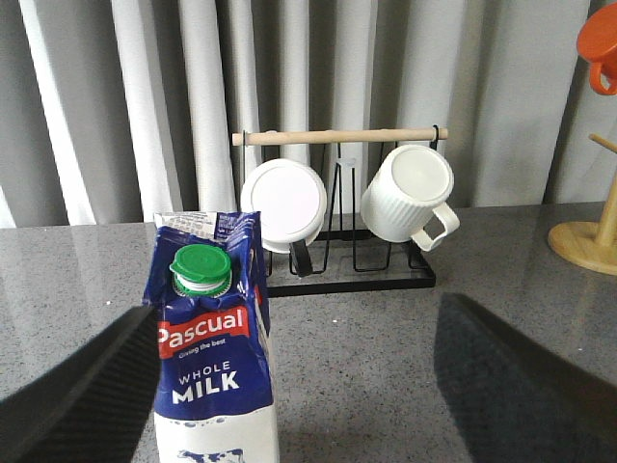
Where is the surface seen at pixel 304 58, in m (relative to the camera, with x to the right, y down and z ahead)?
(-0.006, -0.202, 0.625)

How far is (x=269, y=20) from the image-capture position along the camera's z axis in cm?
62.2

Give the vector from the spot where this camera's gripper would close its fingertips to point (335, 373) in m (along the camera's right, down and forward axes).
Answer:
(0.025, 0.116, 0.323)

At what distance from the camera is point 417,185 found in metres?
0.485

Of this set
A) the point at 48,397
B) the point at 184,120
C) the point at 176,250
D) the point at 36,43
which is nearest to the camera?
the point at 48,397

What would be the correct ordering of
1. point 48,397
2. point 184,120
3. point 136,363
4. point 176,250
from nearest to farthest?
point 48,397 < point 136,363 < point 176,250 < point 184,120

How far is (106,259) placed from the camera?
0.615 m

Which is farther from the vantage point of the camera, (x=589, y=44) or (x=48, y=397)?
(x=589, y=44)

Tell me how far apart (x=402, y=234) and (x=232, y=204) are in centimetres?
28.8

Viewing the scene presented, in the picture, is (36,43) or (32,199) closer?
(36,43)

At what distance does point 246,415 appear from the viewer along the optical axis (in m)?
0.271

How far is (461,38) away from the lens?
62.3 cm

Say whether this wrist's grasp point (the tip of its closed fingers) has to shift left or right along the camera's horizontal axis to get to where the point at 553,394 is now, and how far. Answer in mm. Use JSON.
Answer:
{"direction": "right", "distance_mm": 37}

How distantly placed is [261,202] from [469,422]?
37.9cm

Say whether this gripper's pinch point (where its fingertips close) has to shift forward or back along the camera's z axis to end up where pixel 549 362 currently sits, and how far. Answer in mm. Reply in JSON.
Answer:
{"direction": "back", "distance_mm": 35}

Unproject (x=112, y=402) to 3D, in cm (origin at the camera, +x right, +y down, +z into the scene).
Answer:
(-3.5, 3.4, 8.5)

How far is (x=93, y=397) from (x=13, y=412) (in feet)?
0.038

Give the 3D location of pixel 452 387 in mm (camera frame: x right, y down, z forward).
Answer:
(32, 39, 107)

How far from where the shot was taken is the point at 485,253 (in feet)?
2.109

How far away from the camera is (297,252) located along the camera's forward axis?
1.535ft

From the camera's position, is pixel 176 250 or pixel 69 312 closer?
pixel 176 250

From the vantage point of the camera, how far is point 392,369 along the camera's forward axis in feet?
1.458

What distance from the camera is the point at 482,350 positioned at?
3.59 inches

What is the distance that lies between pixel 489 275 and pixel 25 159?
649 mm

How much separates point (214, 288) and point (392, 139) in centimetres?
34.2

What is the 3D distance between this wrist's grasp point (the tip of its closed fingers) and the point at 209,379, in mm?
165

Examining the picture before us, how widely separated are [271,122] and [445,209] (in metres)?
0.307
